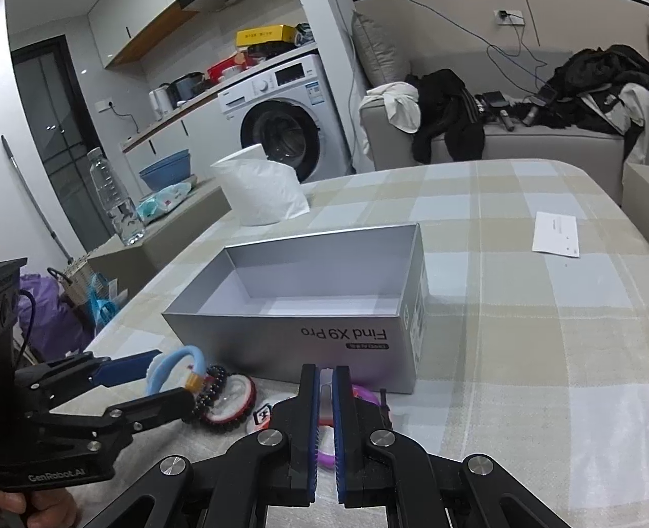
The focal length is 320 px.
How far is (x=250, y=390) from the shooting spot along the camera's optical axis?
0.193m

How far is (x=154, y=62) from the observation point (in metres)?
1.982

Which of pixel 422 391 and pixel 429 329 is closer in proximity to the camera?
pixel 422 391

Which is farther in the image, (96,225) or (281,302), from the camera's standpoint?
(96,225)

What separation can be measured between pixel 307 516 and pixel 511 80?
1.718m

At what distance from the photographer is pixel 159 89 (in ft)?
5.332

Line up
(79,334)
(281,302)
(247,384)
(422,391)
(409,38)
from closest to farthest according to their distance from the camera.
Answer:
(422,391) → (247,384) → (281,302) → (79,334) → (409,38)

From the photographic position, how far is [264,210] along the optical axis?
48.6 centimetres

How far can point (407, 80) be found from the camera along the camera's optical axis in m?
1.293

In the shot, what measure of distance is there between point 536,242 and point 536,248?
0.010 meters

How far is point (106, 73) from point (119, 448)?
9.313ft

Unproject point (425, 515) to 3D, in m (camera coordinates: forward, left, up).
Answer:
(0.046, -0.020, -0.050)

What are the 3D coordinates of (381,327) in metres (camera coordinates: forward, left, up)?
(0.146, -0.027, -0.030)

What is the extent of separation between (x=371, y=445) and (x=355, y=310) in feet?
0.596

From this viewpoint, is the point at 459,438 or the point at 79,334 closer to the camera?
the point at 459,438

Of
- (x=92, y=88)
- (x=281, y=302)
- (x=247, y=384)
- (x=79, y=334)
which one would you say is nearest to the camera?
(x=247, y=384)

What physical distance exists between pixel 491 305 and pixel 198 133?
1947 millimetres

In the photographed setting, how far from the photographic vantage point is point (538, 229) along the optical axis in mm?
267

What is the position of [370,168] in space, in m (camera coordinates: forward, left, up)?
(1.431, -0.216, 0.453)

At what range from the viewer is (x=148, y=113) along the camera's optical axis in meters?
2.158

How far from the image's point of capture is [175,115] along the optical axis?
1706 millimetres

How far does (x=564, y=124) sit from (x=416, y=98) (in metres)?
0.613

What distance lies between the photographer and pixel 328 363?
177mm
